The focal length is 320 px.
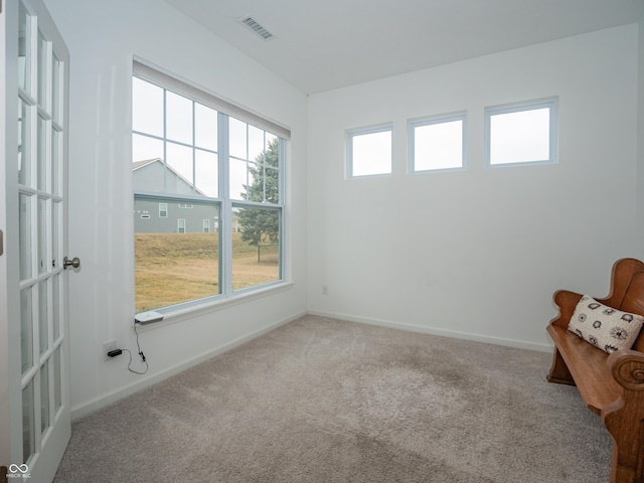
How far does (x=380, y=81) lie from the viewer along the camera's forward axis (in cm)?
369

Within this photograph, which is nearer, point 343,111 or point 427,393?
point 427,393

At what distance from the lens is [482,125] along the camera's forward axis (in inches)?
126

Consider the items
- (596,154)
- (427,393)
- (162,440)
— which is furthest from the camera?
(596,154)

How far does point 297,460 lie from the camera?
1.57 meters

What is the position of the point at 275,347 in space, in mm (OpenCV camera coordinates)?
(-452, 1025, 3053)

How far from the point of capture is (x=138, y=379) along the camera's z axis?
2.25 m

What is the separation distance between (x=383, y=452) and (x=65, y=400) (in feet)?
5.50

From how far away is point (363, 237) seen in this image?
3.85m

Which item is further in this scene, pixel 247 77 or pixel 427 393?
pixel 247 77

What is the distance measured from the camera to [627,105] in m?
2.70

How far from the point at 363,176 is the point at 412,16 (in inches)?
65.7

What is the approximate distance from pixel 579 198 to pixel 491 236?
778mm

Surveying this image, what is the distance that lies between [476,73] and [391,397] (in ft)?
10.4

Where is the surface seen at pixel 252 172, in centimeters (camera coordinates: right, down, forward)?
(-74, -73, 337)

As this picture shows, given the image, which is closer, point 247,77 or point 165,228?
point 165,228

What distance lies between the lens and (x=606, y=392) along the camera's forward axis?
146 centimetres

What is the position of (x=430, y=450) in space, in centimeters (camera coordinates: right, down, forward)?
(56, 109, 165)

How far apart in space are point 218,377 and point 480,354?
90.9 inches

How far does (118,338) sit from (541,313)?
3.59 m

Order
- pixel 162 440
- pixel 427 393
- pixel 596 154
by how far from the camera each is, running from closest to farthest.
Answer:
1. pixel 162 440
2. pixel 427 393
3. pixel 596 154

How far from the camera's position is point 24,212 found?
125 centimetres

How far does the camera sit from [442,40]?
9.61ft
